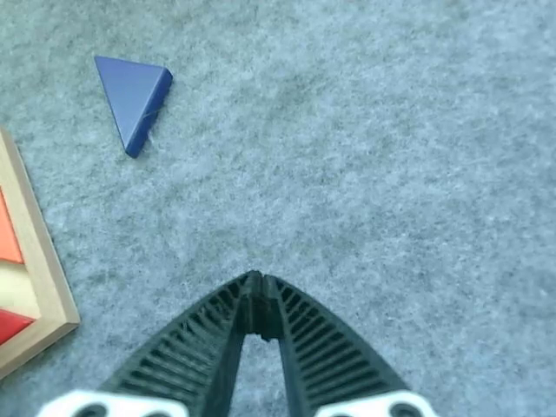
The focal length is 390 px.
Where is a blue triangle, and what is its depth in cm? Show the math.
Location: (131, 96)
Opposite edges: (110, 108), (169, 88)
Span in the image = √((169 − 110)² + (108 − 88)²) = 62 px
Real span ≈ 3.0 cm
Depth = focal length × real span / span in the image = 390 × 3.0 / 62 = 18.9 cm
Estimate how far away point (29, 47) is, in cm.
23.7
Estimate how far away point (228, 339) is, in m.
0.097
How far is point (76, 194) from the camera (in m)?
0.193
